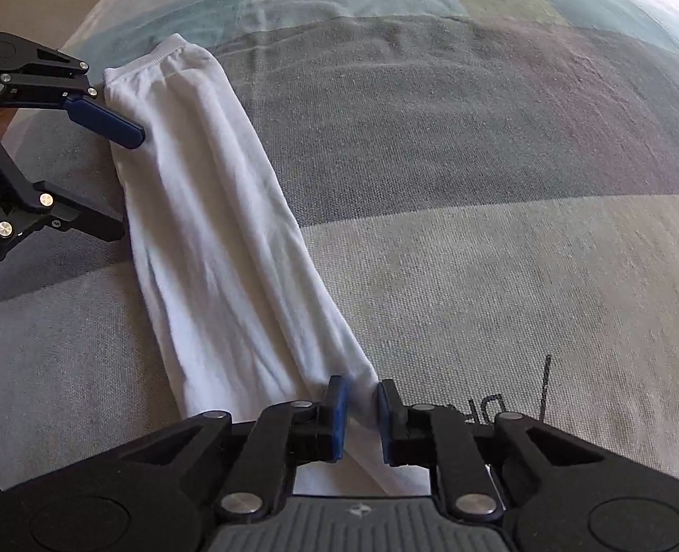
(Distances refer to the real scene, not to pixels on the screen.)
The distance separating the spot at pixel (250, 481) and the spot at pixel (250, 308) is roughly 104 mm.
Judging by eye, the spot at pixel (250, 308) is 160 mm from the camera.
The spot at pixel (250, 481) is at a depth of 61 mm.
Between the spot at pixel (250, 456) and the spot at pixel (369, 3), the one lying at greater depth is the spot at pixel (369, 3).
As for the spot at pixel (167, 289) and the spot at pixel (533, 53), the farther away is the spot at pixel (533, 53).
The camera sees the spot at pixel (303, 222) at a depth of 204 mm.
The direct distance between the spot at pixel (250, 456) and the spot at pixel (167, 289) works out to 125 mm.
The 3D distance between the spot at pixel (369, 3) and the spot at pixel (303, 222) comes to 276 mm.
